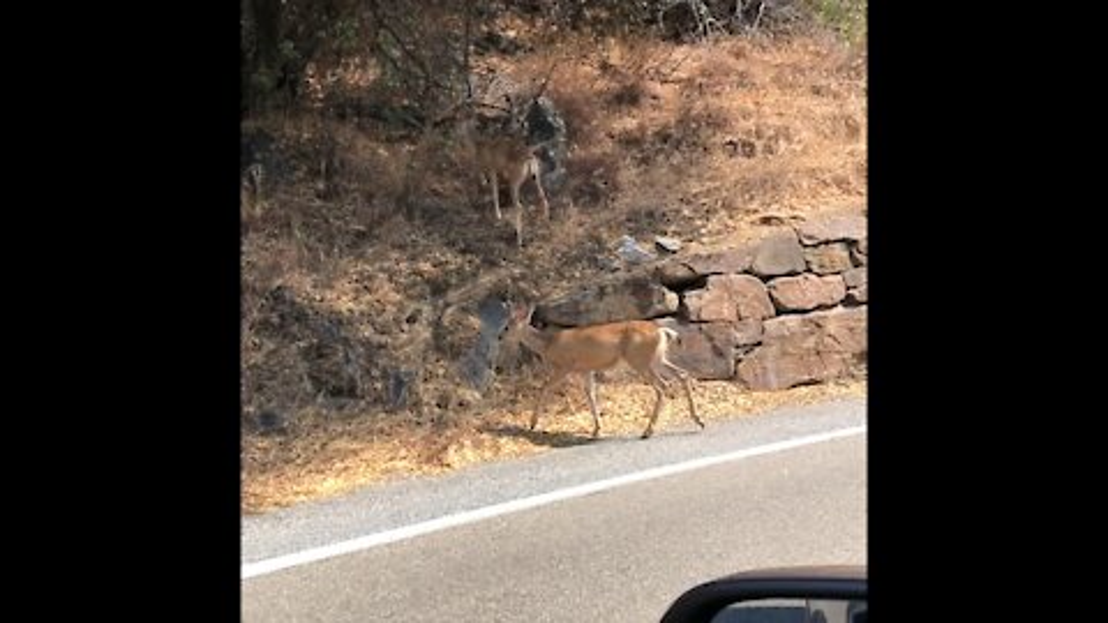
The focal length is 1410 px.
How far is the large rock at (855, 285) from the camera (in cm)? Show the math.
Edge pixels: (854, 267), (857, 304)
Real span ≈ 31.1 cm
Span in pixels = √((857 − 854)² + (304 − 267)²) = 37 px
Distance from the camera = focal length × real span ÷ span in pixels = 1410 × 31.1 ÷ 37 = 1185.2 cm
